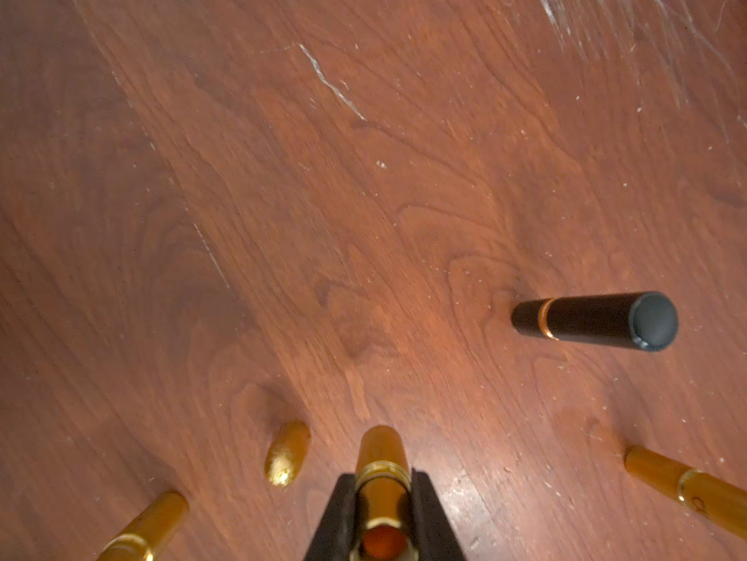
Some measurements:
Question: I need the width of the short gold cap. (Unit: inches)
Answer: 0.6 inches

